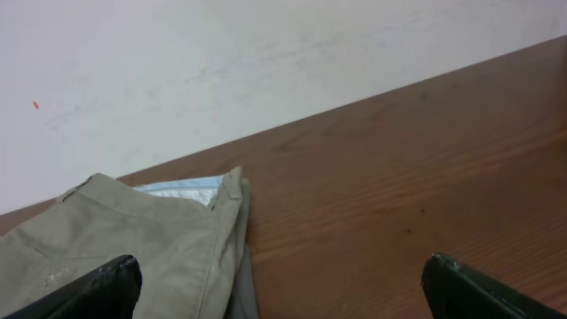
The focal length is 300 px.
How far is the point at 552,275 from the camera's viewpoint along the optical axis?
10.15 inches

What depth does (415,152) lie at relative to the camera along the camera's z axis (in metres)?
0.469

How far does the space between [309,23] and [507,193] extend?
0.439 metres

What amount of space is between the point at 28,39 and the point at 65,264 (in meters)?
0.386

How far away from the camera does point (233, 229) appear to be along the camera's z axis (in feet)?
0.941

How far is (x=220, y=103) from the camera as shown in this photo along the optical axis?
59.2 cm

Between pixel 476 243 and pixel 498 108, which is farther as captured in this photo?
pixel 498 108

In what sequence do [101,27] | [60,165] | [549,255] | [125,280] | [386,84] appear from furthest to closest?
[386,84]
[60,165]
[101,27]
[549,255]
[125,280]

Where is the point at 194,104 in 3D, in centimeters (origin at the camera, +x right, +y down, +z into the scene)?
(-16.9, -10.4, 57.6)

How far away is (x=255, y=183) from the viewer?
47.4 cm

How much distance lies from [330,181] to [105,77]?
413 mm

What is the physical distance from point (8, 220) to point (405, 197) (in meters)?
0.651

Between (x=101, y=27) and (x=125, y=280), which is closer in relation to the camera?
(x=125, y=280)

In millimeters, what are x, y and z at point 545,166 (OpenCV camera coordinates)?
(335, 10, 382)

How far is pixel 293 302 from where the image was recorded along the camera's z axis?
0.283 meters

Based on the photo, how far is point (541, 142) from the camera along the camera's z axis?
1.407 ft

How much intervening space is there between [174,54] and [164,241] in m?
0.370

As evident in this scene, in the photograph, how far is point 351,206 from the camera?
1.265ft

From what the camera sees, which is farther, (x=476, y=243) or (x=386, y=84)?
(x=386, y=84)

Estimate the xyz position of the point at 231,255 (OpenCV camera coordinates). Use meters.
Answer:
(-0.046, 0.086, 0.270)

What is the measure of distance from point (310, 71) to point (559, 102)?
1.450 feet

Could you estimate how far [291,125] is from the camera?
65.2 centimetres

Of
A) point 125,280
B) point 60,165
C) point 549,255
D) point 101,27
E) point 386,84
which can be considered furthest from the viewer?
point 386,84
